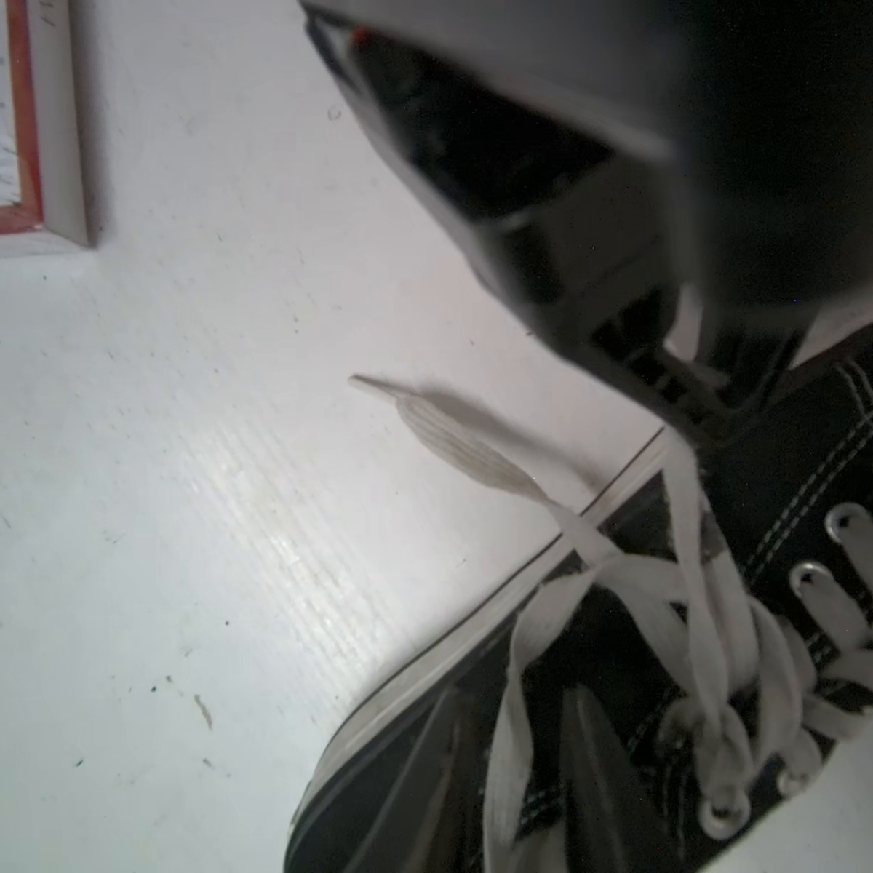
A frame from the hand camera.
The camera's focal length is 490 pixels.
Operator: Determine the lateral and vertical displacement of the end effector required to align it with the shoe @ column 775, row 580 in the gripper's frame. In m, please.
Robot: right 0.064, up 0.005
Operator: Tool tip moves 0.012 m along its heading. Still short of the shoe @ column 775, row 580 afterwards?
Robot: Yes.
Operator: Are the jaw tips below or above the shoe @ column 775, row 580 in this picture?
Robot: Below.
